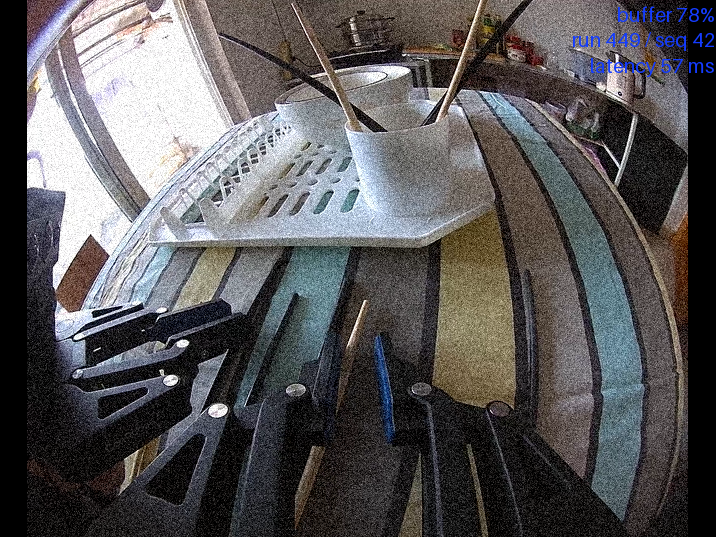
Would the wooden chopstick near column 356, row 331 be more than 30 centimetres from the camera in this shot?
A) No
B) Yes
A) No
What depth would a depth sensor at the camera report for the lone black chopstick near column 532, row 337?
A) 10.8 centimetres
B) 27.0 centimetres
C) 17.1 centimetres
A) 10.8 centimetres
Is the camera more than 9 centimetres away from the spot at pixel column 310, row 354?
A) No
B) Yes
B) Yes
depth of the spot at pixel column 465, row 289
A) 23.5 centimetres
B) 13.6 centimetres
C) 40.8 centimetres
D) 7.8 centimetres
B) 13.6 centimetres
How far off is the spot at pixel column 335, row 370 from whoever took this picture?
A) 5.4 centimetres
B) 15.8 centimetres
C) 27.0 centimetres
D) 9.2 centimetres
D) 9.2 centimetres
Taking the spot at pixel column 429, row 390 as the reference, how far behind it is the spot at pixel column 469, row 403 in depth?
2.4 centimetres.
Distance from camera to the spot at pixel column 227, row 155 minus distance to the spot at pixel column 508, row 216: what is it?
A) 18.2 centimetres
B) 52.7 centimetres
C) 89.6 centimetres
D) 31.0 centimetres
A) 18.2 centimetres
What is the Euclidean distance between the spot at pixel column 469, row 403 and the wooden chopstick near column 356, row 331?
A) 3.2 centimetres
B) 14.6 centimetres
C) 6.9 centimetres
C) 6.9 centimetres
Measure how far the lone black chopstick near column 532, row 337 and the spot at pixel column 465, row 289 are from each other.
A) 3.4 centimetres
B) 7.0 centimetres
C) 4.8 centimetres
C) 4.8 centimetres
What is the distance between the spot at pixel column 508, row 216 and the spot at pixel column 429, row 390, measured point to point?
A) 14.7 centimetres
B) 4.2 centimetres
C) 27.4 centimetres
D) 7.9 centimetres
A) 14.7 centimetres
